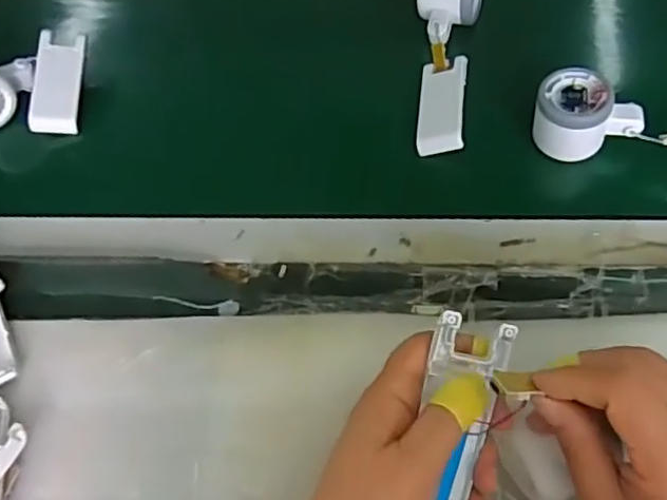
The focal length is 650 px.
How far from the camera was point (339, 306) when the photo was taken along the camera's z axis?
47.9 centimetres

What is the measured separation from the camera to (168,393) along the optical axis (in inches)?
17.85

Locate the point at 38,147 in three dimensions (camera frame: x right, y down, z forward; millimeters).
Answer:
(-281, -100, 671)

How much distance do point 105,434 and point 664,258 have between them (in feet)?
1.34

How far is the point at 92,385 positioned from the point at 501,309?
0.29m

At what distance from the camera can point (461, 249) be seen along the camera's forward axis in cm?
48.6

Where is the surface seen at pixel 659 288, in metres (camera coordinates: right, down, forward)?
(0.236, 0.028, 0.439)

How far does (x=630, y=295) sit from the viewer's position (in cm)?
44.1

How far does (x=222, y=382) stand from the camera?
44.8 cm

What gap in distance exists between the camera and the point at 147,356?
0.47 metres

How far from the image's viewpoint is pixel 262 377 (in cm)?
44.2

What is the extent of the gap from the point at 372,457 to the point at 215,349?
208 mm

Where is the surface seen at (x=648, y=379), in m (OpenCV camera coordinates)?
(0.135, 0.055, 0.260)

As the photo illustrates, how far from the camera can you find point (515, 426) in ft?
1.06

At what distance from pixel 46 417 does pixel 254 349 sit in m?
0.15

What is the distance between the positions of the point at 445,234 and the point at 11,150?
433mm

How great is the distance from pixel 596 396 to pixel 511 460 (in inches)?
3.33

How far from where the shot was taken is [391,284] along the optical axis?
1.583 ft
